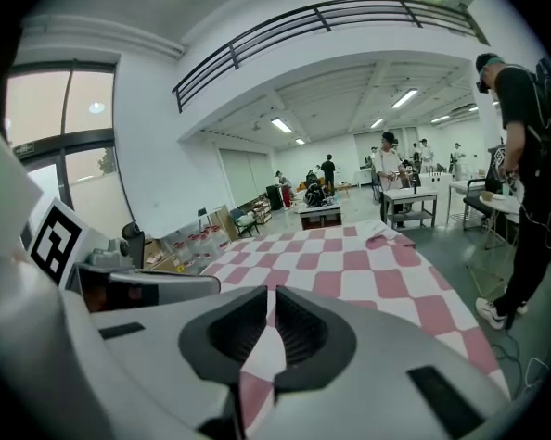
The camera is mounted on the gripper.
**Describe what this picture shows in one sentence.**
A fisheye view past a gripper's black fingers shows a table with a pink and white checkered covering in a large white-walled room where several people stand at work tables.

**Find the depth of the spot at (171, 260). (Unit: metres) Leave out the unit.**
1.50

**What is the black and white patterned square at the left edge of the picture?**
A fiducial marker

